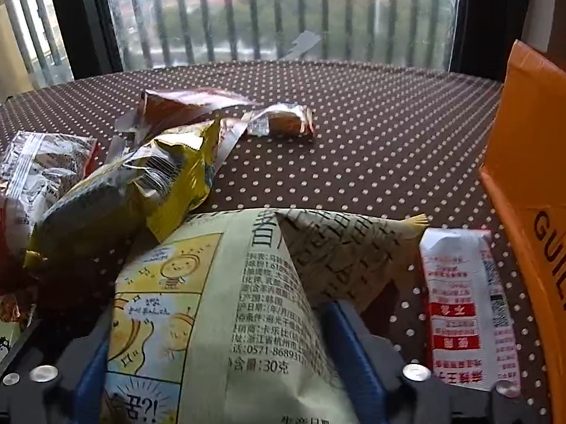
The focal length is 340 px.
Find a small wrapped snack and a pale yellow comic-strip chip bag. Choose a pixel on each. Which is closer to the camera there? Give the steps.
Small wrapped snack: at (281, 122), depth ≈ 28.3 cm
Pale yellow comic-strip chip bag: at (232, 337), depth ≈ 7.7 cm
Compare the depths: 7.7 < 28.3
Closer: pale yellow comic-strip chip bag
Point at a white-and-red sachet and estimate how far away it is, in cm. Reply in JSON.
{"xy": [463, 309], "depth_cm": 13.7}
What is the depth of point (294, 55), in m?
0.609
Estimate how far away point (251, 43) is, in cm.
60.0
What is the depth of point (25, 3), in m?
1.545
